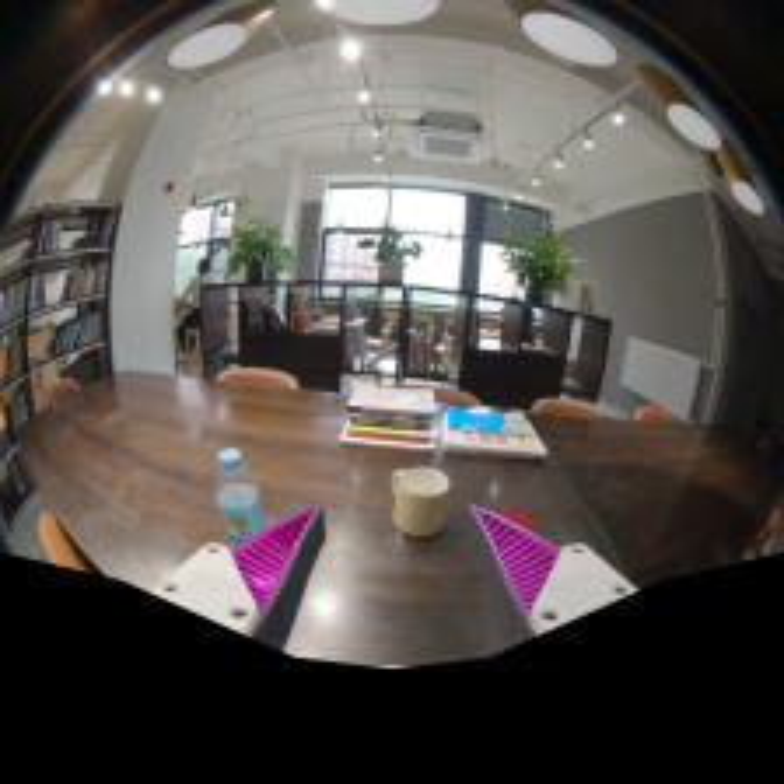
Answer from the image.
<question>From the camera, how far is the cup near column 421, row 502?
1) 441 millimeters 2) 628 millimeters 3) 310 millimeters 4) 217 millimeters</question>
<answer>1</answer>
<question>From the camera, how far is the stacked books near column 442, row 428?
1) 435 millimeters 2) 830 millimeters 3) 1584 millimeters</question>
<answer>2</answer>
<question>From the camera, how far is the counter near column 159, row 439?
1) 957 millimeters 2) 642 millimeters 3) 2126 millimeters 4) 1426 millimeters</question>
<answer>2</answer>
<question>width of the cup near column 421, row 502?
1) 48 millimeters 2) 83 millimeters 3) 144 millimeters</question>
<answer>2</answer>
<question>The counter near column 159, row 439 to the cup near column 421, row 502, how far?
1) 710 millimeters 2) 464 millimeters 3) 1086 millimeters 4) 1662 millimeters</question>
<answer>1</answer>
